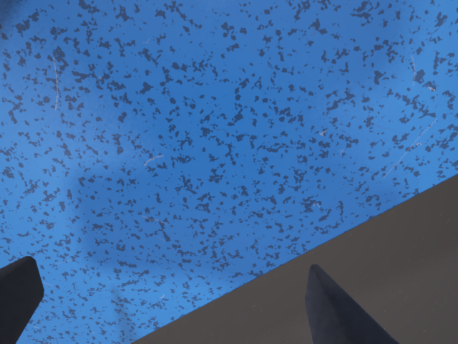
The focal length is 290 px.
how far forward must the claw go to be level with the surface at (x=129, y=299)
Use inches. Roughly 1.4 in.
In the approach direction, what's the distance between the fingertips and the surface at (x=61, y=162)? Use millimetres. Roughly 34 mm.
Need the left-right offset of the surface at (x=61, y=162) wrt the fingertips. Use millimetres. Looks like 50 mm to the left.
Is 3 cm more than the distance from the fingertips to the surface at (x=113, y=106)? No.
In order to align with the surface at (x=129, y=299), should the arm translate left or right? Easy: left.
